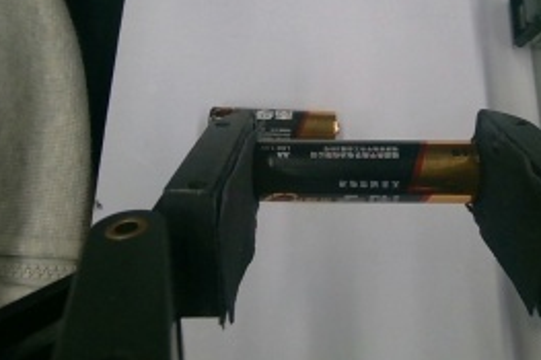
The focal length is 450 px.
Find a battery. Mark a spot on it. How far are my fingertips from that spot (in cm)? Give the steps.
Where the fingertips would meet: at (361, 149), depth ≈ 11.2 cm
Battery: at (309, 169), depth ≈ 8.4 cm
Ahead = object depth - fingertip depth = 8.4 - 11.2 = -2.8 cm
Right of the fingertips ≈ -1.2 cm
Down from the fingertips ≈ 0.2 cm
Straight-line distance = sqrt(ahead^2 + right^2 + down^2) = sqrt((-2.8)^2 + (-1.2)^2 + 0.2^2) = 3.1 cm
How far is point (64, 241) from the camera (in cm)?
20.5
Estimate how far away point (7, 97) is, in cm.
22.2
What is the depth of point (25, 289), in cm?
19.7
